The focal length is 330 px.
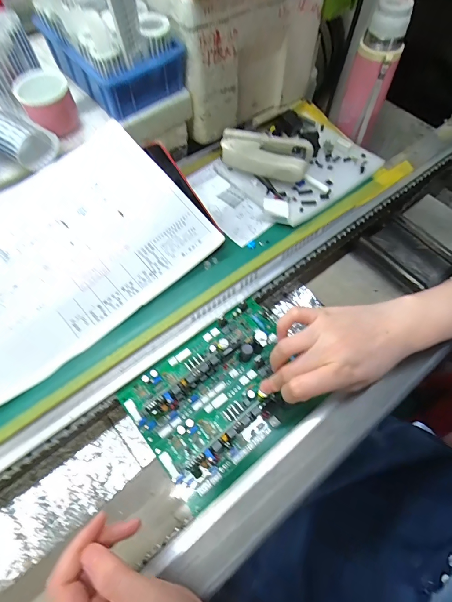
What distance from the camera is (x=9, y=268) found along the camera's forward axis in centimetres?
36.1

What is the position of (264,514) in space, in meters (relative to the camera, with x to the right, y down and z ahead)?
(0.033, 0.180, 0.277)

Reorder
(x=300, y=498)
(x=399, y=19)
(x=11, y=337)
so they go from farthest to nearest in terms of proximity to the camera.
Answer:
(x=399, y=19) → (x=11, y=337) → (x=300, y=498)

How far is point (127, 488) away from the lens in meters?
0.372

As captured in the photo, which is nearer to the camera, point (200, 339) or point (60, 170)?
point (200, 339)

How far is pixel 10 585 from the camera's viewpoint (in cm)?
33.2

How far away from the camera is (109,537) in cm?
22.1

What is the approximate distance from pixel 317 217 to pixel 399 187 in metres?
0.154

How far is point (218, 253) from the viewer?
0.399 meters

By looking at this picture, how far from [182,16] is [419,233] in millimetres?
456

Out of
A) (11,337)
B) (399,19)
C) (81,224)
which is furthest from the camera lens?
(399,19)

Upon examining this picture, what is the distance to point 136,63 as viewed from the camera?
0.415 metres

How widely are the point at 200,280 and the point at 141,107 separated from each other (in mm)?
282

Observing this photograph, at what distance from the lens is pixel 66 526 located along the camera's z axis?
35.5 centimetres

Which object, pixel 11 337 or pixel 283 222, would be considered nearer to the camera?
pixel 11 337

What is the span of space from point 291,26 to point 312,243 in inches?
14.69

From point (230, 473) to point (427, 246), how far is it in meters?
0.468

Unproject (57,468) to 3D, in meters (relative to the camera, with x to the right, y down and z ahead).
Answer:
(-0.194, 0.193, 0.379)

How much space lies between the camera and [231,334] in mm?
360

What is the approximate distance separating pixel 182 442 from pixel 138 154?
33.2 centimetres

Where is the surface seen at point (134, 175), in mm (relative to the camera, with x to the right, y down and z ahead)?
(-110, -152, 397)

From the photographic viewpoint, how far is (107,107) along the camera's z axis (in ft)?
1.480

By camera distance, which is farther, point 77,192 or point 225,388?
point 77,192
